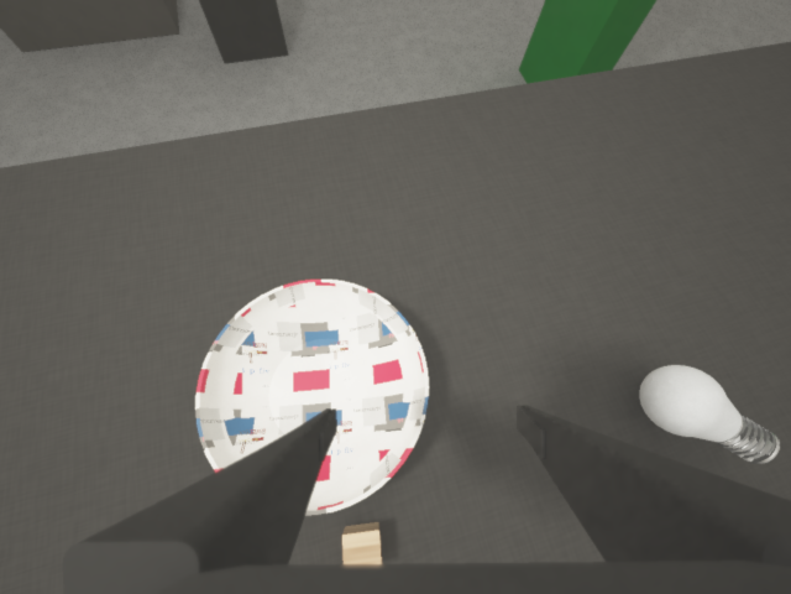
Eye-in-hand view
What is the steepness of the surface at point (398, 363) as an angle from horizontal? roughly 43°
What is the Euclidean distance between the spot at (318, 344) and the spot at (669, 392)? roughly 9.7 inches
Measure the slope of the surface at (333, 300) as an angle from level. roughly 50°
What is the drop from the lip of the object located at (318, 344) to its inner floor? roughly 1.4 inches
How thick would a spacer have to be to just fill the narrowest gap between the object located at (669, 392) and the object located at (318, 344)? roughly 6.3 inches
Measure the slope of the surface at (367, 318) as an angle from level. roughly 45°
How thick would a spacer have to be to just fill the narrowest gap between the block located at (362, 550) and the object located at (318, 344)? roughly 0.9 inches
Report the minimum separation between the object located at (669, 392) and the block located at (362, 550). roughly 7.9 inches
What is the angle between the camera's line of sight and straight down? roughly 23°
